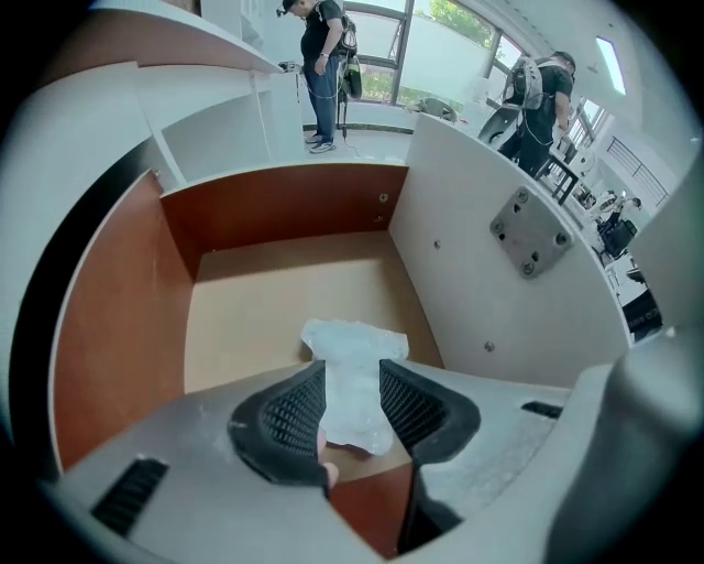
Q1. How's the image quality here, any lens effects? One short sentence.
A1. The view is brightly lit with strong fisheye distortion and dark corners.

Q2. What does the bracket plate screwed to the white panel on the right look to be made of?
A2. Metal

Q3. Roughly how far is the drawer at (275, 208) from the spot at pixel (289, 152) in the actual scene?
A3. around 1477 mm

Q4. does the spot at pixel (473, 268) sit closer to the lens than the spot at pixel (289, 152) does
(Y/N)
A4. Y

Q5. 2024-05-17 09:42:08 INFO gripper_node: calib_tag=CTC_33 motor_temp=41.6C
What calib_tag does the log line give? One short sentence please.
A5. The calib_tag in the log is CTC_33.

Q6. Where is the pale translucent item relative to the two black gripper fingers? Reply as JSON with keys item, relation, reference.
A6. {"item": "pale translucent item", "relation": "between", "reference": "two black gripper fingers"}

